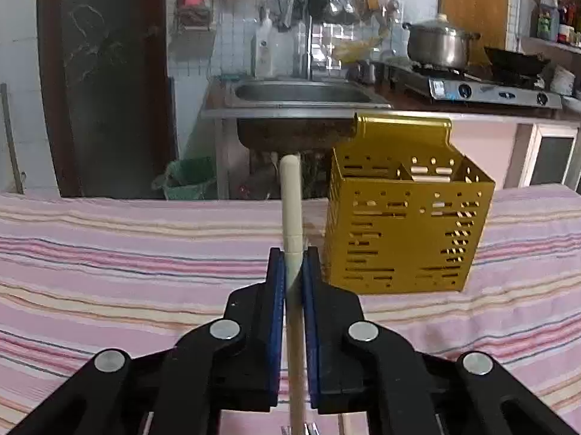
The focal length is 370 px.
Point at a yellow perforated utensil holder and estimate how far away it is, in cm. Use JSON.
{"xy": [406, 221], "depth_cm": 32.1}
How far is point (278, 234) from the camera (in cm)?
44.1
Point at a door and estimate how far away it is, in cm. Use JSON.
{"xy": [107, 28], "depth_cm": 136.4}
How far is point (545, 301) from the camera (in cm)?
31.7
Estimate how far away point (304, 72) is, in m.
1.467
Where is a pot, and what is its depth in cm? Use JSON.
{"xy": [441, 44], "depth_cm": 119.1}
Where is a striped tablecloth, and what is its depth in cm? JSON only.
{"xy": [54, 296], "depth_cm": 29.9}
